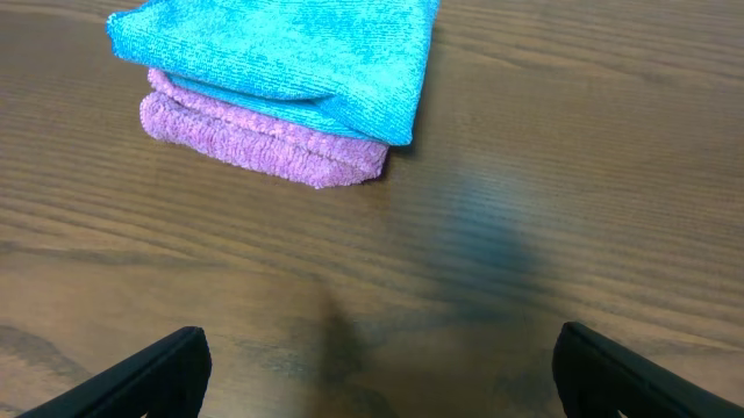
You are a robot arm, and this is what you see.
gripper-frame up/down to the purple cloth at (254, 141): 1.3 centimetres up
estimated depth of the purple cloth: 21.5 centimetres
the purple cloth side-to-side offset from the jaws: 6.8 centimetres to the left
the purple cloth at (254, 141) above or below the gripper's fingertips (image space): above
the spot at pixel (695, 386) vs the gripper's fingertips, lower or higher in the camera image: lower
